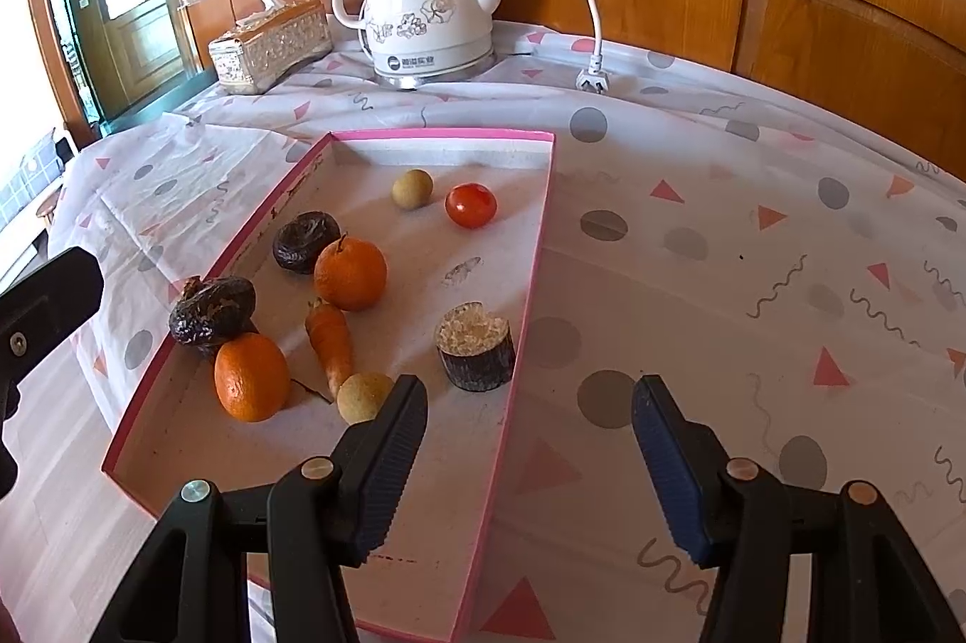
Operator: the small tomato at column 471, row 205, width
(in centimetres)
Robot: 3.2 cm
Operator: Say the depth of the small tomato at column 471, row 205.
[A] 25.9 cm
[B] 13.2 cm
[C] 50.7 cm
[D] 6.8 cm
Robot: A
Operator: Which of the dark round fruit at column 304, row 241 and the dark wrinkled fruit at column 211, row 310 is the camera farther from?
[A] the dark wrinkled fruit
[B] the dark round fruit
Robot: B
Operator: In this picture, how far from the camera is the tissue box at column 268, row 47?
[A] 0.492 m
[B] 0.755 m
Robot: A
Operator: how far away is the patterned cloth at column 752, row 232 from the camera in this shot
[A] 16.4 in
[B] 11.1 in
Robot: B
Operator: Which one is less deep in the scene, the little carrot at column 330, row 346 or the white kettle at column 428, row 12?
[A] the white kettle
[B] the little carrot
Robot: B
